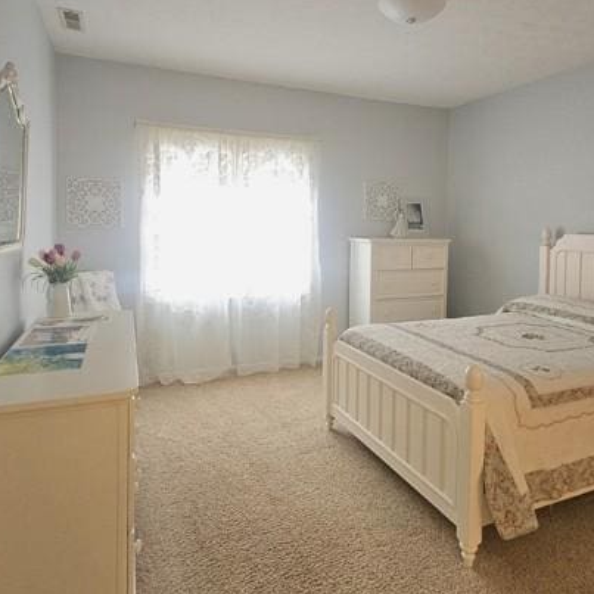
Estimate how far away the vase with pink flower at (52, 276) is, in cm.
239.8
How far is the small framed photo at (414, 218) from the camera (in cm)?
482.4
